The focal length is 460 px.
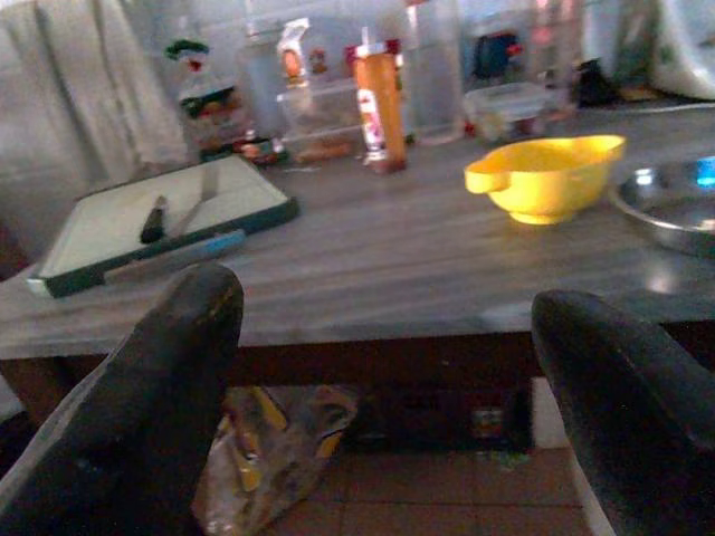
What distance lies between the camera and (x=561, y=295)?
0.314 feet

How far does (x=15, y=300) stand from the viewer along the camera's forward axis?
46.9 cm

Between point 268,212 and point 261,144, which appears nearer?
point 268,212

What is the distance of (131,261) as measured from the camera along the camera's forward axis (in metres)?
0.465

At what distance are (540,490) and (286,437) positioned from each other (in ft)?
1.723

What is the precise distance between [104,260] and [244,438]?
61.8 centimetres

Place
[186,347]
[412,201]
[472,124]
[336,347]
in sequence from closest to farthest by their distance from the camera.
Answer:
[186,347] < [336,347] < [412,201] < [472,124]

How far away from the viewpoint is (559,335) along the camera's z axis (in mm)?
92

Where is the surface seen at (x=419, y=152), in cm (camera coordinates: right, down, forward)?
(8.7, -17.3, 68.3)

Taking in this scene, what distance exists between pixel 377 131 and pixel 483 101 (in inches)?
6.77

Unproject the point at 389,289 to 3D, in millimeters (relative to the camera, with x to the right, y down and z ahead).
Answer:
(21, 18, 350)

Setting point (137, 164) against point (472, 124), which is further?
point (137, 164)

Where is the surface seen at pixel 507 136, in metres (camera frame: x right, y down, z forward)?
(0.201, -0.180, 0.624)

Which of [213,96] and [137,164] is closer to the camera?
[213,96]

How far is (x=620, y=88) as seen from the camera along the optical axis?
0.752 meters

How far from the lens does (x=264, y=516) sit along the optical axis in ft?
3.054

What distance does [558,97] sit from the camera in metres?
0.704

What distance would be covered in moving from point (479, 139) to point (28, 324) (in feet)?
1.948

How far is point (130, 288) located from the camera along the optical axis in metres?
0.442

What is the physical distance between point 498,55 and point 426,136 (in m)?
0.214

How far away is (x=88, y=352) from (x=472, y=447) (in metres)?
0.866

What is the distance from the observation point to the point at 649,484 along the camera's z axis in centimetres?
6.5

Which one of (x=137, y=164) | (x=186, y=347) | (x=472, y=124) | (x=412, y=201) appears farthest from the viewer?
(x=137, y=164)
